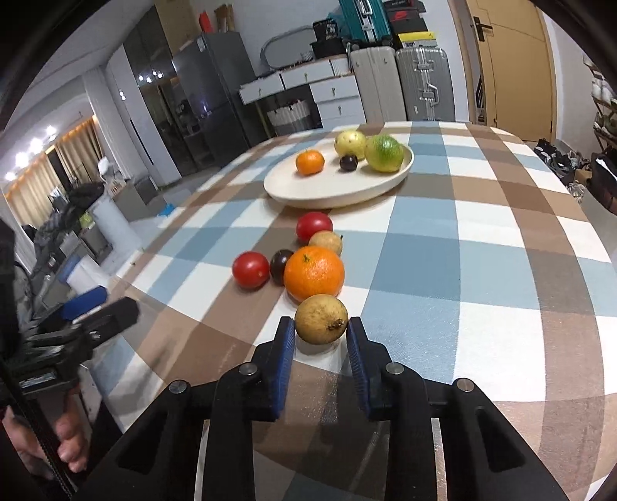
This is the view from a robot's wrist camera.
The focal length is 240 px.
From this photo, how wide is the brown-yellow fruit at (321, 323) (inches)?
Somewhere near 1.1 in.

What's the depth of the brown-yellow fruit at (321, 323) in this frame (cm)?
Depth: 11.9 cm.

